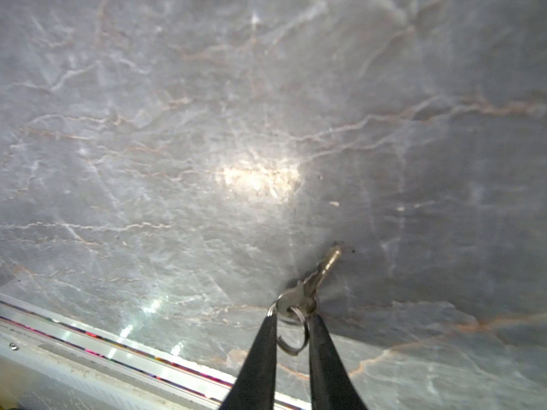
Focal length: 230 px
State whether the key at column 316, row 280 appears left or right of the gripper.
=> Right, I think.
Find the distance between the key at column 316, row 280 and the camera.
=> Somewhere near 87 millimetres.
wrist cam: the key at column 316, row 280 above or below the jaws' center line, how far
=> Estimate: 22 millimetres up.
